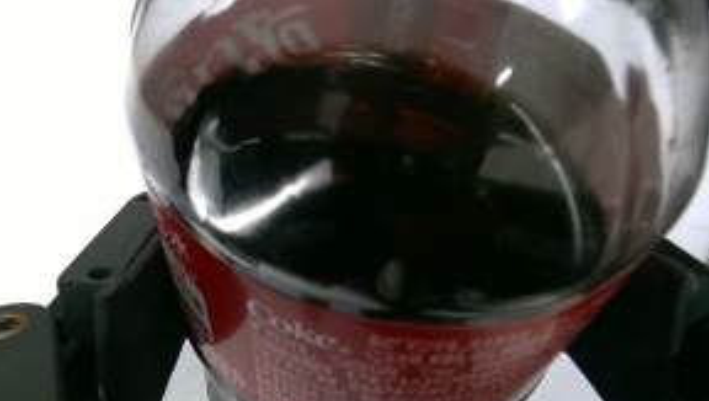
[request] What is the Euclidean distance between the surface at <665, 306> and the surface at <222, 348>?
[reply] 2.5 inches.
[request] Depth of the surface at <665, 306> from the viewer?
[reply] 3.1 inches.
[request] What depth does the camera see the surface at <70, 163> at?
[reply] 9.6 inches.
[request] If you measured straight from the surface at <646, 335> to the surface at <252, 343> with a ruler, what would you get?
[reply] 2.3 inches.
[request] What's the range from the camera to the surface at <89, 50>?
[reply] 12.1 inches.
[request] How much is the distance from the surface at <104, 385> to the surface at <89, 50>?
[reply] 11.3 inches.
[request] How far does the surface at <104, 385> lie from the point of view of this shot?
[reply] 2.9 inches.
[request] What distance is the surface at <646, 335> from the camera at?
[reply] 3.2 inches.
